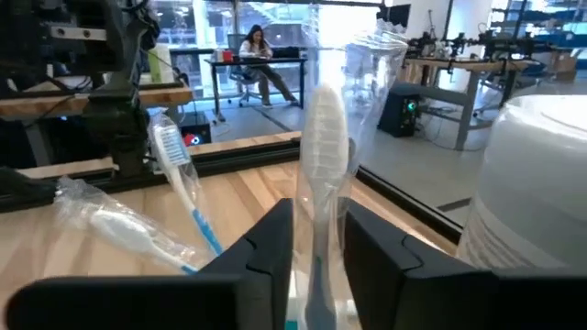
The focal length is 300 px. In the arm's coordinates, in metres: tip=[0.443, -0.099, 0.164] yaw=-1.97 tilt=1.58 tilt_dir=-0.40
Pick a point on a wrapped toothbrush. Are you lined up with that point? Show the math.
Wrapped toothbrush: at (323, 160)
Spot straight below the gripper: (320, 212)
Gap right in the image ≈ 0.002 m
Gap up in the image ≈ -0.004 m
Image right, in the arm's axes = (cos(yaw), sin(yaw)) = (cos(-1.97), sin(-1.97)) = (-0.389, -0.921)
Image up, in the arm's axes = (-sin(yaw), cos(yaw)) = (0.921, -0.389)
Move = gap right * image right + gap up * image up = 0.002 * (-0.389, -0.921) + (-0.004) * (0.921, -0.389) = (-0.004, 0.000) m
Goal = tip + move = (0.443, -0.099) + (-0.004, 0.000) = (0.439, -0.099) m
Distance to move = sqrt((-0.004)^2 + 0.000^2) = 0.004 m
Lined up (within 0.02 m)? 0.004 < 0.02, so yes
